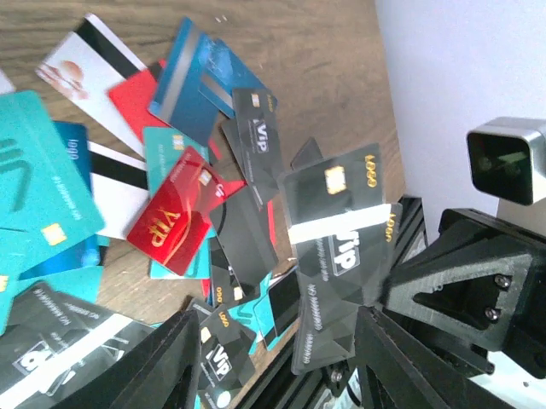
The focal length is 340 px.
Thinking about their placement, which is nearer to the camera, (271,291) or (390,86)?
(271,291)

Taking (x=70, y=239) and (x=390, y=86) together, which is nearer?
(x=70, y=239)

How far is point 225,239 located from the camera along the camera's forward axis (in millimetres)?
282

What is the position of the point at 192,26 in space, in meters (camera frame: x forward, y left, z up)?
(0.256, 0.065, 0.140)

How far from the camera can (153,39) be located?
234mm

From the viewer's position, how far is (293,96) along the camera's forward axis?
35.6cm

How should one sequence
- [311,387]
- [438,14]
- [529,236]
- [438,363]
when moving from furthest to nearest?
[438,14] > [311,387] > [529,236] > [438,363]

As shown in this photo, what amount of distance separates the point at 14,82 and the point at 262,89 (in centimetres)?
19.4

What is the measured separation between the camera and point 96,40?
204 millimetres

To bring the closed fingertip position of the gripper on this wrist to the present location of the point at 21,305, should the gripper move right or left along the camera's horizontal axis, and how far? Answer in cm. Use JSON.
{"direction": "left", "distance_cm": 13.6}

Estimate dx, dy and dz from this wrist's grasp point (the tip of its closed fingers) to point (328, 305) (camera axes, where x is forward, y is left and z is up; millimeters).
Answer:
(71, -25, -14)

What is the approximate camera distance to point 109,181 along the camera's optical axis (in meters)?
0.210

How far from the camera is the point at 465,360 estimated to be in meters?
0.347

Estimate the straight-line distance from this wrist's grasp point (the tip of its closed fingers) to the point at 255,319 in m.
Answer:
0.228

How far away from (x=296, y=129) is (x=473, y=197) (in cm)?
42.2

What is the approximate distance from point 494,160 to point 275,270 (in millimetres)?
211

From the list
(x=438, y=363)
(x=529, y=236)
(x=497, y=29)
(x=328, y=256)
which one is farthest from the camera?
(x=497, y=29)

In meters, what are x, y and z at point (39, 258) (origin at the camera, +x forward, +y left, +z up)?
(0.181, 0.130, -0.028)

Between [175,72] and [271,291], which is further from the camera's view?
[271,291]

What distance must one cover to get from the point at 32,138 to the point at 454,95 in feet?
1.914

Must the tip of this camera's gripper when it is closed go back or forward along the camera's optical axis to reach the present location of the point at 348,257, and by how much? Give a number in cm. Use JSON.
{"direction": "forward", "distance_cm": 7.0}

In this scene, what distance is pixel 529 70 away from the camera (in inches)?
18.93

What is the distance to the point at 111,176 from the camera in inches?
8.32

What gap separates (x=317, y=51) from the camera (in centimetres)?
38.9

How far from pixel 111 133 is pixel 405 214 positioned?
1.774ft

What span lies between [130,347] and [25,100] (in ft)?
0.529

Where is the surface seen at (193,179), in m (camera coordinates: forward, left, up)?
(0.256, 0.064, 0.022)
